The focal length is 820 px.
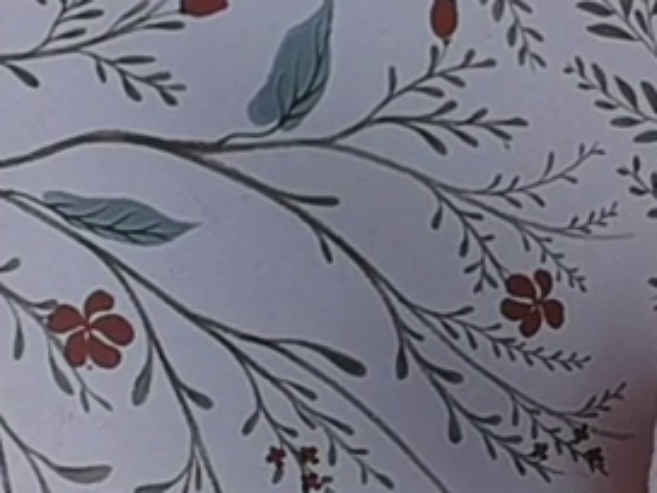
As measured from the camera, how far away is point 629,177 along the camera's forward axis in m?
0.17

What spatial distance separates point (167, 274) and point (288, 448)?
0.04 m

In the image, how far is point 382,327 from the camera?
16.5 centimetres

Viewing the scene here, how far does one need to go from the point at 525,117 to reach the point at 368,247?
0.04 m

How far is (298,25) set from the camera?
162 millimetres

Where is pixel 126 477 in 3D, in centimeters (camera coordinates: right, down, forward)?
(-4.1, 4.6, 15.7)

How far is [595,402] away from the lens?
173 mm

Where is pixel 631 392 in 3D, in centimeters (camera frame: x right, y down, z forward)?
(6.6, 3.4, 17.4)

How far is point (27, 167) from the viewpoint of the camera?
15.4 cm

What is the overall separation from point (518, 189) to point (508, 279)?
0.02 meters

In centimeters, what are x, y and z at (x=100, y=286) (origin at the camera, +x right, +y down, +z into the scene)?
(-4.4, 0.8, 15.6)

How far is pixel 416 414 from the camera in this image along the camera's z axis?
0.545 feet

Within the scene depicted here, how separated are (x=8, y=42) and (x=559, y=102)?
0.12 meters

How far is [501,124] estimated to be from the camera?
16.9 centimetres

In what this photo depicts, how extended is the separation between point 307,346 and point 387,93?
5.3 cm

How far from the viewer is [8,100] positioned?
15.3cm

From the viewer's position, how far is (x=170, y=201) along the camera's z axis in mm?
158

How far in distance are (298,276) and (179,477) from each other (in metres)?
0.05
